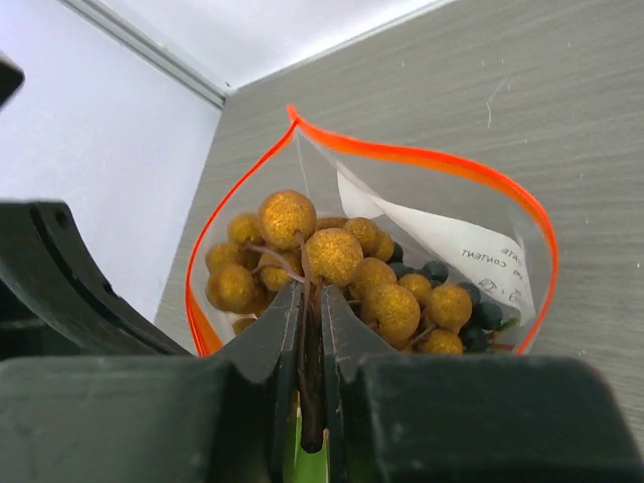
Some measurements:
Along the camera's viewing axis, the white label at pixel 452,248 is 22.2 centimetres out.
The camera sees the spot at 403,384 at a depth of 3.3 centimetres.
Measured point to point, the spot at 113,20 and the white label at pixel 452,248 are 73.3 centimetres apart.
